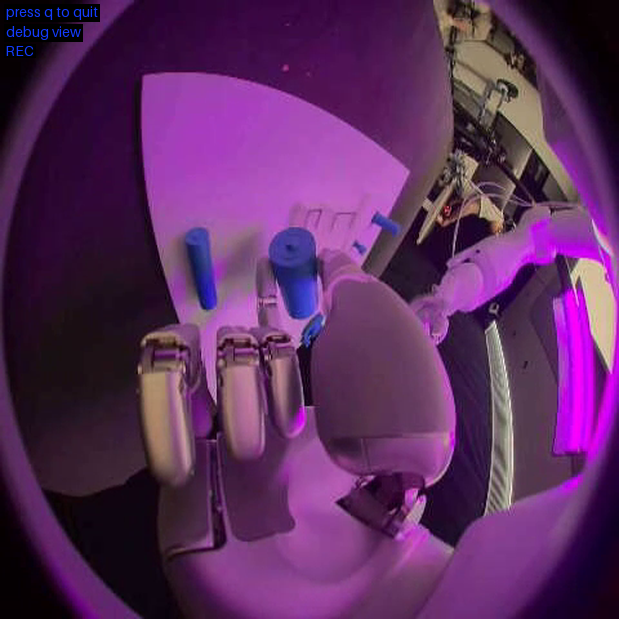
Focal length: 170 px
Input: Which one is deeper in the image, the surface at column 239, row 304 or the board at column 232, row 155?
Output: Given the board at column 232, row 155 and the surface at column 239, row 304, the farther one from the lens is the surface at column 239, row 304.
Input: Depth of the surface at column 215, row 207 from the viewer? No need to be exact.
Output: In this image, the depth of the surface at column 215, row 207 is roughly 9 centimeters.
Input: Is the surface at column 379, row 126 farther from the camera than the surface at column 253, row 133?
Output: yep
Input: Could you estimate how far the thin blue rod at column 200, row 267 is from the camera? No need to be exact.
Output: Measured from the camera, the thin blue rod at column 200, row 267 is 9 centimeters away.
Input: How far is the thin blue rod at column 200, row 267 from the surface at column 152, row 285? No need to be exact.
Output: Between the thin blue rod at column 200, row 267 and the surface at column 152, row 285, the distance is 4 centimeters.
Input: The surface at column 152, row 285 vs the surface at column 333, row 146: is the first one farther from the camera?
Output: nope
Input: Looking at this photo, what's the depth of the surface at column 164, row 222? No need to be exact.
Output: Seen from the camera, the surface at column 164, row 222 lies at a depth of 7 centimeters.
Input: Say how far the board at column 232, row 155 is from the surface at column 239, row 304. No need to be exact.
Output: A string stretched from the board at column 232, row 155 to the surface at column 239, row 304 would measure 11 centimeters.
